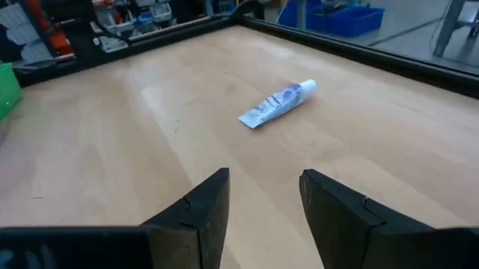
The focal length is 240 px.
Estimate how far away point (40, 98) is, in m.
0.42
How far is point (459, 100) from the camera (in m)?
0.27
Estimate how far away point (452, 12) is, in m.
2.00
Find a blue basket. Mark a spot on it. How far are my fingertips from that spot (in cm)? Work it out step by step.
Where the fingertips would meet: at (264, 177), depth ≈ 10.9 cm
Blue basket: at (355, 21), depth ≈ 261.5 cm
Forward = object depth − fingertip depth = 261.5 − 10.9 = 250.6 cm
Right of the fingertips ≈ 123.2 cm
Down from the fingertips ≈ -126.8 cm
Total distance = √(forward² + right² + down²) = √(250.6² + 123.2² + (-126.8)²) = 306.7 cm
